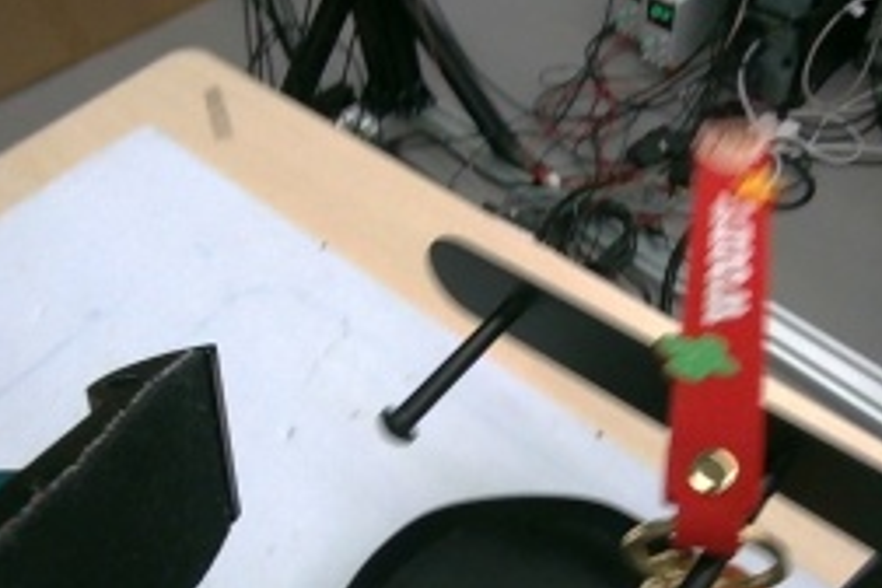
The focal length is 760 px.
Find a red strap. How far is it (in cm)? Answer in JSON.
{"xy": [715, 351], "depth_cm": 14.2}
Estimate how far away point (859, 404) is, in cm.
107.3
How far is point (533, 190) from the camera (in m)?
1.36
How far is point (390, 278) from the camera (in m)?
0.42
